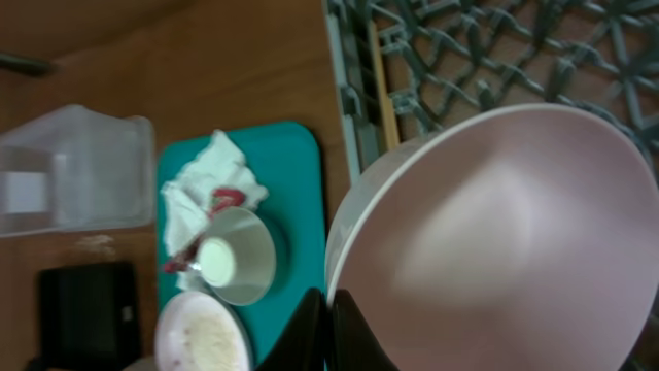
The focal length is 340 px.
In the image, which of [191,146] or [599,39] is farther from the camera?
[191,146]

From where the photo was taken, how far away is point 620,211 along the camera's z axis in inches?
4.28

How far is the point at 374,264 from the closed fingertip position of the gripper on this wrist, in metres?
0.031

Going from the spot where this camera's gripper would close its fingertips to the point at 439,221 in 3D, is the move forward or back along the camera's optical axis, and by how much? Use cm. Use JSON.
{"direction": "forward", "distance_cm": 3.0}

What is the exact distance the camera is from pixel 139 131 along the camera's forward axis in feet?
1.875

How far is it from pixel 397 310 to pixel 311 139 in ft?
0.990

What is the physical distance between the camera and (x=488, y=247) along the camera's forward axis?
0.128 m

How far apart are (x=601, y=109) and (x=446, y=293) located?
10.22 inches

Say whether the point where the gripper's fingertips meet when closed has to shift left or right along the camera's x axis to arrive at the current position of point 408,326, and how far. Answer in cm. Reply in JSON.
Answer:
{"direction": "right", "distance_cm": 3.1}

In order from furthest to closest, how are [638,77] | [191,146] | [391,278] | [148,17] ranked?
[148,17], [191,146], [638,77], [391,278]

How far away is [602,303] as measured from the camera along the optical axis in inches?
4.62

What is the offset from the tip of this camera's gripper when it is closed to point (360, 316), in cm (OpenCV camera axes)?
(0.8, -0.5, -2.0)

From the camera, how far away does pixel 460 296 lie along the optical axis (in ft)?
0.432

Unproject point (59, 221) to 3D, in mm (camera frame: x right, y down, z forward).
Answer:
(-562, 78, 695)

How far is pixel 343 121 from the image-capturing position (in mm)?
291

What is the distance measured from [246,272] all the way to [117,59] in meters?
0.521

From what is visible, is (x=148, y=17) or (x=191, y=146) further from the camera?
(x=148, y=17)

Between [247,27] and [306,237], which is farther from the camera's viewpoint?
[247,27]

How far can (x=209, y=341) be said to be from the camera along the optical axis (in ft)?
1.553

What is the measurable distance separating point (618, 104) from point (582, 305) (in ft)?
0.800

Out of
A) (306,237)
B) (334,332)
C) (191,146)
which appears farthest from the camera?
(191,146)

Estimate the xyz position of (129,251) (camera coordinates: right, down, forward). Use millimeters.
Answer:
(-350, 121, 588)

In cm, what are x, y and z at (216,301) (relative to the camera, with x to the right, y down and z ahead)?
(-15.5, 16.5, 46.8)

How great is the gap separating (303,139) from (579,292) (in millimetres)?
338

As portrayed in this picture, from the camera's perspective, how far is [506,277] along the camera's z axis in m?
0.131

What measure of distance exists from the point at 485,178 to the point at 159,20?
640mm

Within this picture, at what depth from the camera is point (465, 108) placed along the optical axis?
0.329 meters
